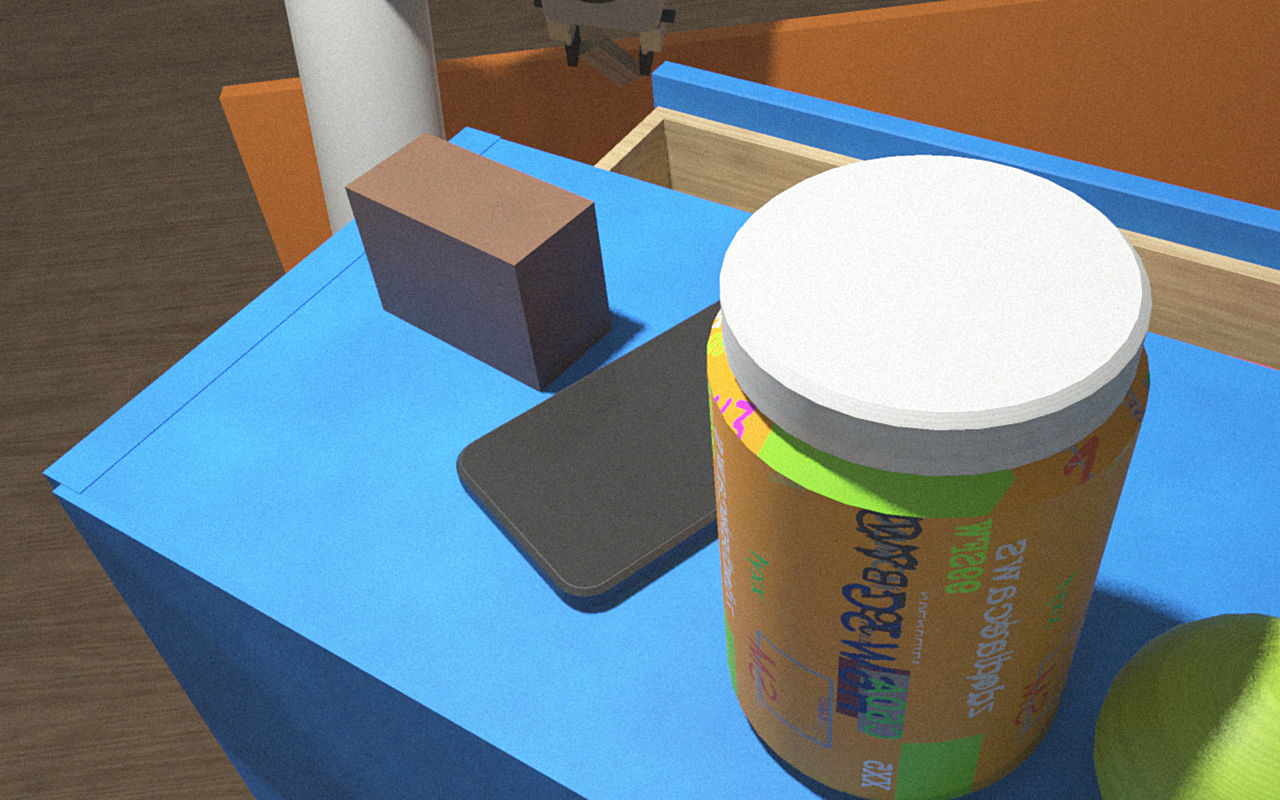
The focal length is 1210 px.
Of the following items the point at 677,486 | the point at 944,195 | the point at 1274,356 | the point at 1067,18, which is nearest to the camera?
the point at 944,195

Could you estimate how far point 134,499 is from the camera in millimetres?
369

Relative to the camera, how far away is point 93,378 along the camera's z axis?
7.786ft

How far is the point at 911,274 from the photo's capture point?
0.708 ft

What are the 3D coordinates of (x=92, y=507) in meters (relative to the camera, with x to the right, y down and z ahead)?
(-0.166, 0.033, 0.368)

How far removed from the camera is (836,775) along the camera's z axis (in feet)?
0.893

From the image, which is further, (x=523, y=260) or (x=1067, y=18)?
(x=1067, y=18)

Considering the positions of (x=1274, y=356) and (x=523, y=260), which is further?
(x=1274, y=356)

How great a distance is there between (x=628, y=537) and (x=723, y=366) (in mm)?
113

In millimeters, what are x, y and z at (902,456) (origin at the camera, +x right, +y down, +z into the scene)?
(43, 9, 198)

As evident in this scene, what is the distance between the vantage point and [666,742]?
0.296 meters

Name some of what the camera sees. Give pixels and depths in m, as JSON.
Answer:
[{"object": "block", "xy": [484, 258], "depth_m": 0.358}]

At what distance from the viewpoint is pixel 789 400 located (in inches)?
8.00

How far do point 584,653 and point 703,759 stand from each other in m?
0.043

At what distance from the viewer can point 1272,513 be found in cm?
32.8

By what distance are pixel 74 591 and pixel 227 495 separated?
1.843 meters

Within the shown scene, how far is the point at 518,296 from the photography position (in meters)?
0.359

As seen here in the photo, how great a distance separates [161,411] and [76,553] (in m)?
1.862
